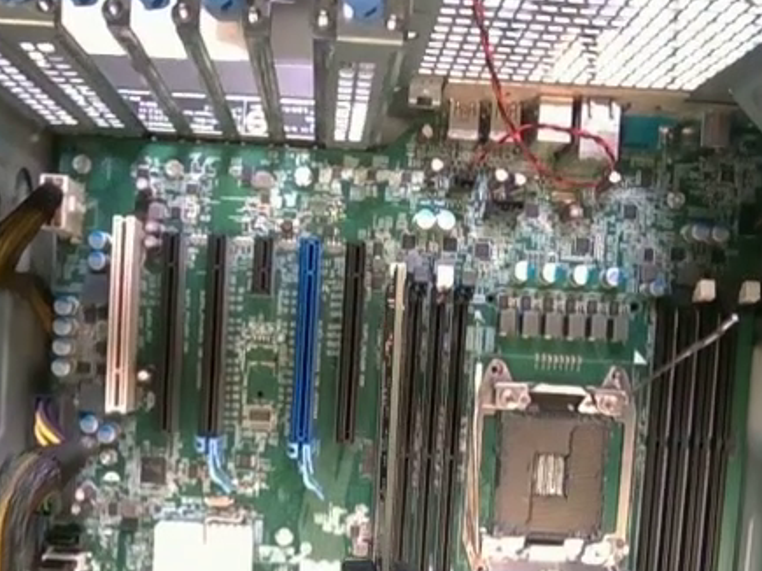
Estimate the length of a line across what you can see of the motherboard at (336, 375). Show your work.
True size ≈ 31.8 cm
Opposite edges: (53, 357), (744, 403)
Apparent size = √((744 - 53)² + (403 - 357)²) = 693 px
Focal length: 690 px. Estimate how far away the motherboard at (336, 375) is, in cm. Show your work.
Distance = focal length · true size / apparent size = 690 · 31.8 / 693 = 31.7 cm
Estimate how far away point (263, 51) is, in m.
0.222
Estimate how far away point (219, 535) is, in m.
0.310
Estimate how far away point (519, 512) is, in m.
0.317
